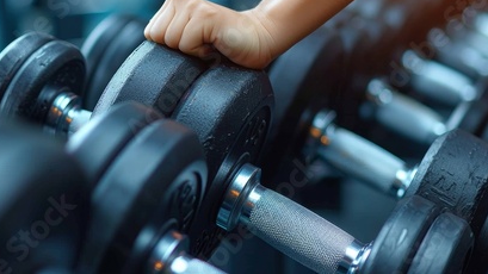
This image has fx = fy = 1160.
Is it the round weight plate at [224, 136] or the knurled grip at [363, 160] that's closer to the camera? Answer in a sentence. When the round weight plate at [224, 136] and the knurled grip at [363, 160] are compared by distance to the camera, the closer is the round weight plate.
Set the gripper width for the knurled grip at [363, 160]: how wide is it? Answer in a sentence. The physical width of the knurled grip at [363, 160] comes out to 38 millimetres.
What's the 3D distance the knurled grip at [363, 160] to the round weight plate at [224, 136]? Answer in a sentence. The distance separating the knurled grip at [363, 160] and the round weight plate at [224, 136] is roughly 309 millimetres.
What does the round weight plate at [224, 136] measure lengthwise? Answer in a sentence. In the real world, the longest dimension of the round weight plate at [224, 136] is about 153 millimetres.
